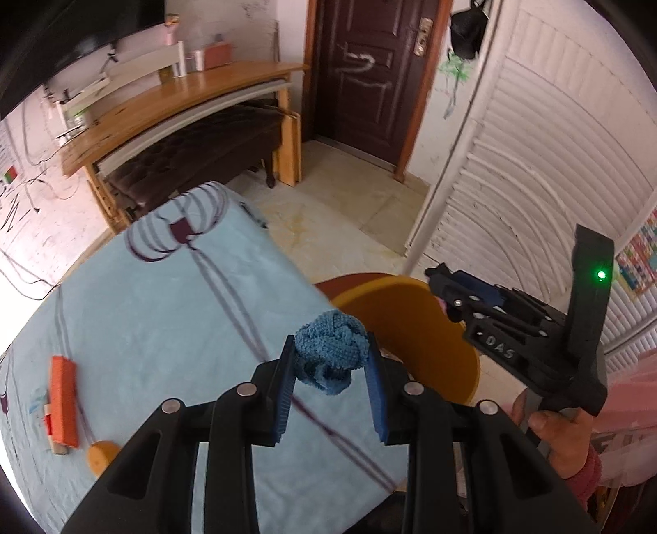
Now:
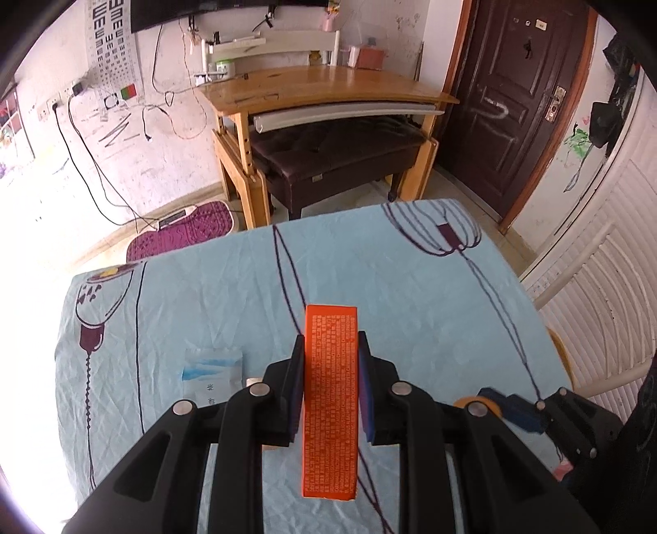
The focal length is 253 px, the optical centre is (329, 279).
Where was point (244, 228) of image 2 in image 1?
hidden
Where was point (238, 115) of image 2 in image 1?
[84, 168]
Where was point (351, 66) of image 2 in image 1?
[200, 70]
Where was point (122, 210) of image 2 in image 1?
[39, 285]
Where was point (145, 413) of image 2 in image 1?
out of view
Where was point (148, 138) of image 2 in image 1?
[37, 210]
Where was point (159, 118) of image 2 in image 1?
[41, 188]
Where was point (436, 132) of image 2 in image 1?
[308, 104]
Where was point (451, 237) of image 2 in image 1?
[182, 231]
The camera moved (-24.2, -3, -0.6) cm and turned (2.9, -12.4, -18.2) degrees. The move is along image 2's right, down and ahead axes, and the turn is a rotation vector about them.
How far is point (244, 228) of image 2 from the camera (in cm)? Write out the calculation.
Match in image 1: hidden, so can't triangulate
Depth ≈ 115.2 cm
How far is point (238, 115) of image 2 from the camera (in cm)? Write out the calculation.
Match in image 1: (84, 168)
Lens distortion: too large to triangulate
Depth ≈ 63.5 cm
